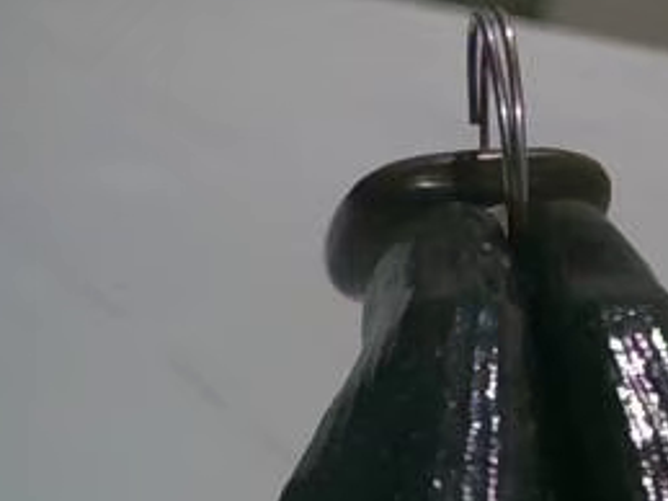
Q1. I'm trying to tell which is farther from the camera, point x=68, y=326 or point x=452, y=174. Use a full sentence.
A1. In terms of distance to the camera, between point x=68, y=326 and point x=452, y=174 the larger belongs to point x=68, y=326.

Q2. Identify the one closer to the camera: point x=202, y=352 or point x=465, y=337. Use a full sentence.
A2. Of point x=202, y=352 and point x=465, y=337, nearest the camera position is point x=465, y=337.

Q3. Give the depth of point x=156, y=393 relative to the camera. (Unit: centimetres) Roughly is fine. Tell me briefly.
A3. The depth of point x=156, y=393 is 29 cm.

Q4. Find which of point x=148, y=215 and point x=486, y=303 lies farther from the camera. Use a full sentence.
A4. Seen from the camera, of point x=148, y=215 and point x=486, y=303 the further one is point x=148, y=215.

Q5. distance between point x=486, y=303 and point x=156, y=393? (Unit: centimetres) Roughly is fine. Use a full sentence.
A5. Measured in 3D, the distance from point x=486, y=303 to point x=156, y=393 is 22 cm.

